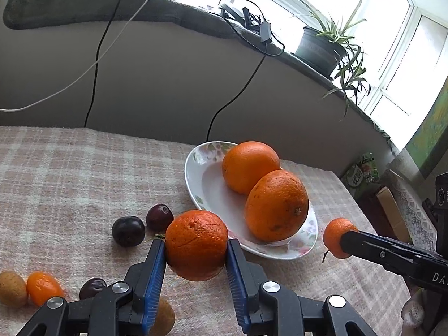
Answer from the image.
### At what distance from the camera does the potted plant appear?
42.1cm

### I'm wondering whether the rough-skinned mandarin is less wide than 7.3cm. Reply YES or NO.
YES

### The rough-skinned mandarin or the floral plate: which one is farther away from the camera?
The floral plate

### What's the length of the vector from the floral plate at (204, 180) to the kumquat at (43, 288)?
19.2cm

